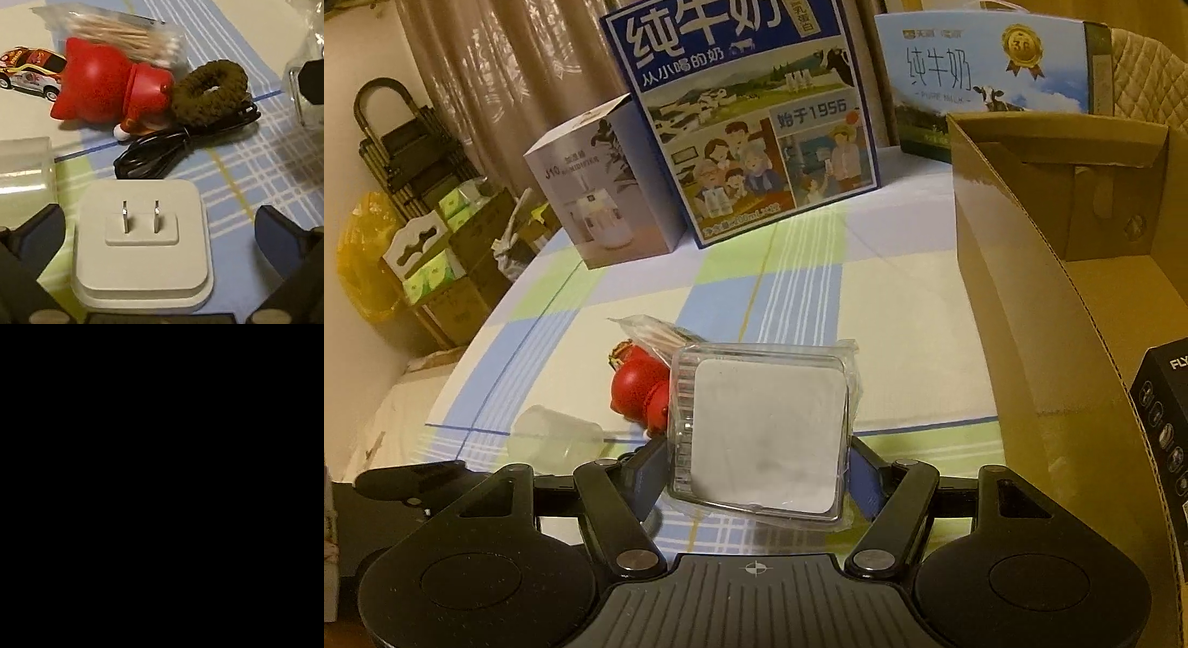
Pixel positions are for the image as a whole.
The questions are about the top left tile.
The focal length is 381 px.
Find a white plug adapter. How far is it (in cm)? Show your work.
Pixel: (142, 247)
Edge pixels: (73, 245), (210, 246)
Size in pixels = sqrt((210 - 73)**2 + (246 - 245)**2) = 137 px
Real size ~ 5.9 cm
Distance from the camera = focal length * real size / size in pixels = 381 * 5.9 / 137 = 16.4 cm
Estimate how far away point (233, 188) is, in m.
0.209
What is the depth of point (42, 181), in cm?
18.1
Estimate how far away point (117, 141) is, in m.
0.227
